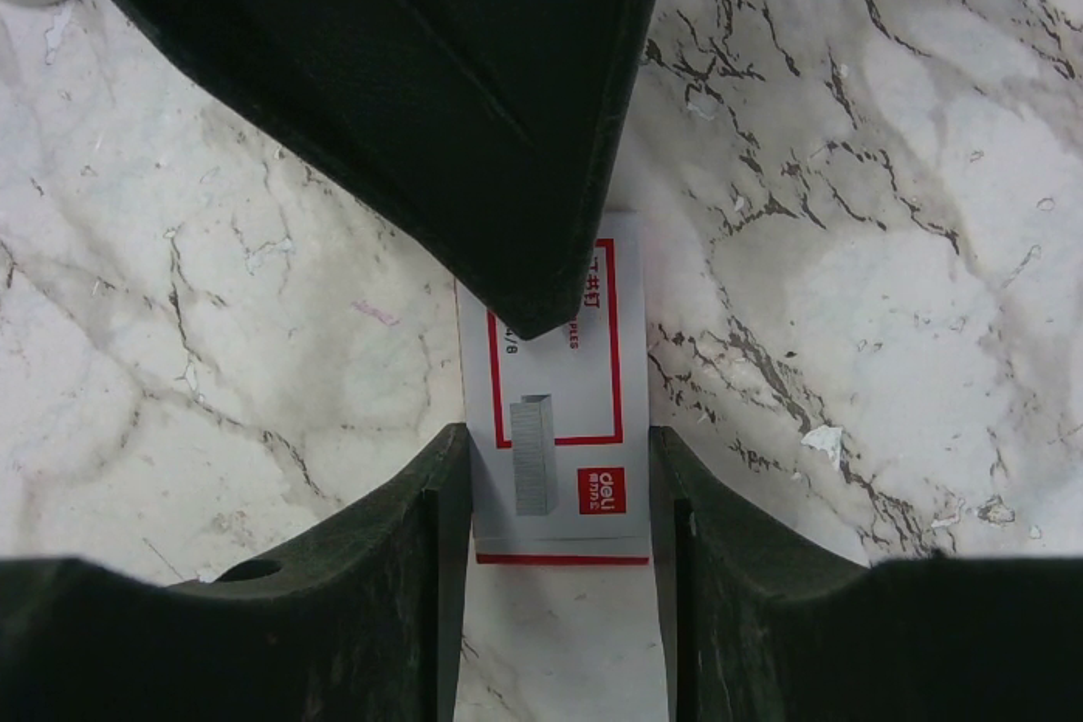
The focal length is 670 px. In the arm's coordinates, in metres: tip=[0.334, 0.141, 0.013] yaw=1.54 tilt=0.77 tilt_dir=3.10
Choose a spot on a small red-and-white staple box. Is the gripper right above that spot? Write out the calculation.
Small red-and-white staple box: at (620, 381)
Where the gripper would land: (567, 439)
Error right in the image: about 0.012 m
Error up in the image: about 0.013 m
Image right, in the arm's axes = (cos(yaw), sin(yaw)) = (cos(1.54), sin(1.54)) = (0.031, 1.000)
Image up, in the arm's axes = (-sin(yaw), cos(yaw)) = (-1.000, 0.031)
Move = error right * image right + error up * image up = 0.012 * (0.031, 1.000) + 0.013 * (-1.000, 0.031) = (-0.013, 0.012) m
Goal = tip + move = (0.334, 0.141) + (-0.013, 0.012) = (0.321, 0.153) m
Distance to move = sqrt((-0.013)^2 + 0.012^2) = 0.018 m
Lined up (within 0.02 m)? 0.018 < 0.02, so yes
